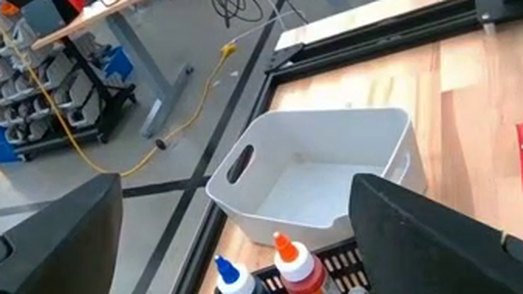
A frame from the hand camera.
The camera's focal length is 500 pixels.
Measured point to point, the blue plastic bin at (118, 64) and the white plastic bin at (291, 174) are 312.6 cm apart.
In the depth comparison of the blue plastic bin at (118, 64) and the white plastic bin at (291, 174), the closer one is the white plastic bin.
